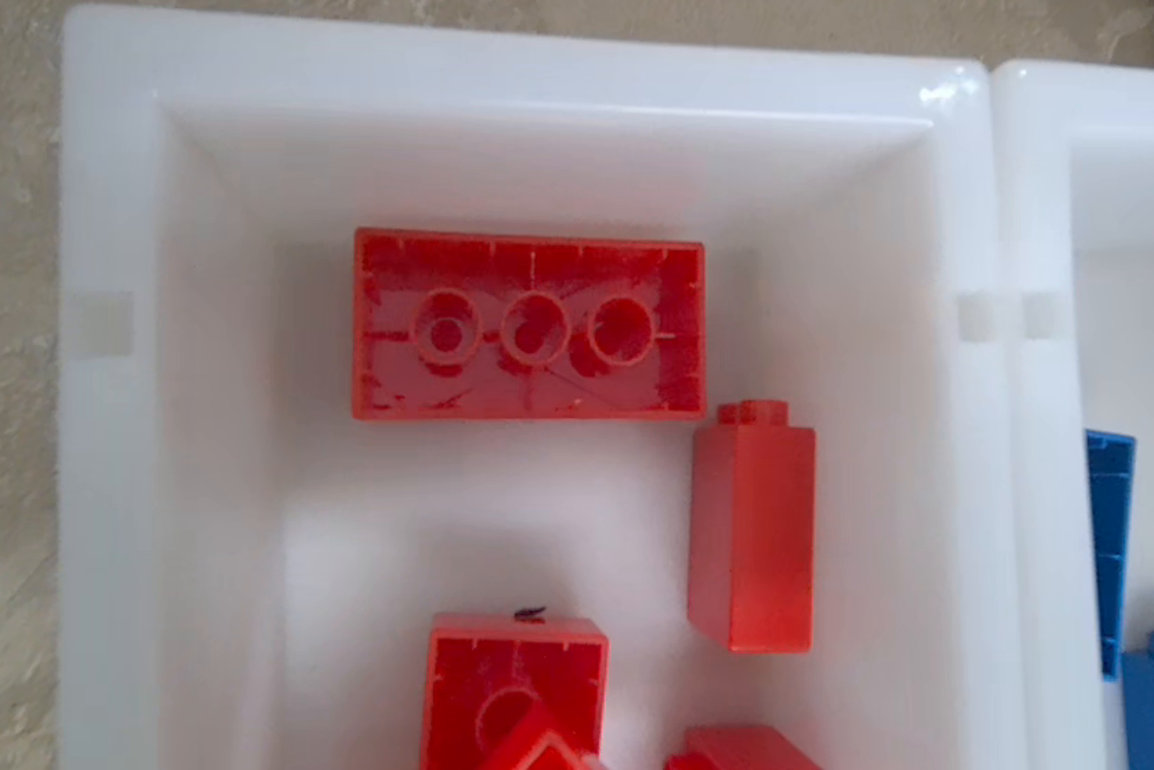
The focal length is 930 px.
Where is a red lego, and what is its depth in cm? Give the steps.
Position in the image: (493, 328)
Opposite edges: (354, 324), (703, 324)
Span in the image = 703 - 354 = 349 px
True span ≈ 6.4 cm
Depth = focal length * true span / span in the image = 930 * 6.4 / 349 = 17.1 cm
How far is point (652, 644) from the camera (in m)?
0.20
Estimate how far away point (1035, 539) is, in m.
0.13
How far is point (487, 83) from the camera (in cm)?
12.0
